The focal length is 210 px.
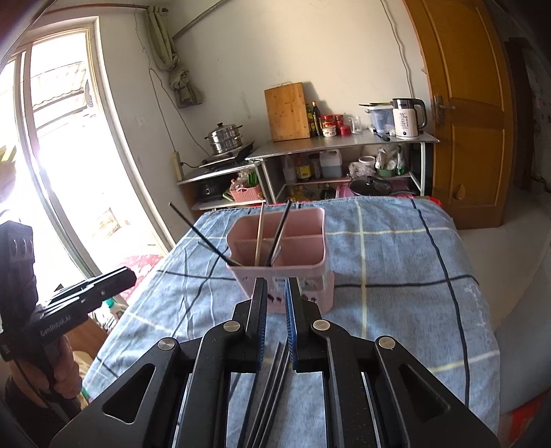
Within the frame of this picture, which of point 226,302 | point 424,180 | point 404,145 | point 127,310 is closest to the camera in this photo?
point 226,302

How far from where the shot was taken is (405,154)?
124.8cm

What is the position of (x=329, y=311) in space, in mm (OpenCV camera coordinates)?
(90, 130, 319)

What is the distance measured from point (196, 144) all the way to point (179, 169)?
1.139ft

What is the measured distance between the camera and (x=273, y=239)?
1.047ft

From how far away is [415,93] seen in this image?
1050 mm

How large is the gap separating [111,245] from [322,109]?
3.637m

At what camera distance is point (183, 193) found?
5.303 feet

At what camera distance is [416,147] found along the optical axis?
1.187 m

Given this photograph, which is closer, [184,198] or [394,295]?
[394,295]

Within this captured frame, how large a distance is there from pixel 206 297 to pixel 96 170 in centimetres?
312.9

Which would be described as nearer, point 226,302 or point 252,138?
point 226,302

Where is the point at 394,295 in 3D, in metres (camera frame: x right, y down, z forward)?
(0.200, 0.107, 0.300)

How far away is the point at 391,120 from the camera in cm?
107.5

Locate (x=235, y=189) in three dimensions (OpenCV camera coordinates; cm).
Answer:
(-27.3, -29.9, 148.0)

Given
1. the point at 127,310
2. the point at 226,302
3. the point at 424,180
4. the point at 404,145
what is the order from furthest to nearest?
the point at 404,145
the point at 424,180
the point at 127,310
the point at 226,302

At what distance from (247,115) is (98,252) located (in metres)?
3.412

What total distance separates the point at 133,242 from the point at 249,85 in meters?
2.550

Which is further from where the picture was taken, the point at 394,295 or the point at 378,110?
the point at 378,110

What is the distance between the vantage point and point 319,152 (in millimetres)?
1468

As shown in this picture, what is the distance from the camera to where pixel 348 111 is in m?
1.326

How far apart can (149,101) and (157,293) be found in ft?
4.956

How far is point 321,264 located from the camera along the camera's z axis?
26.7 cm
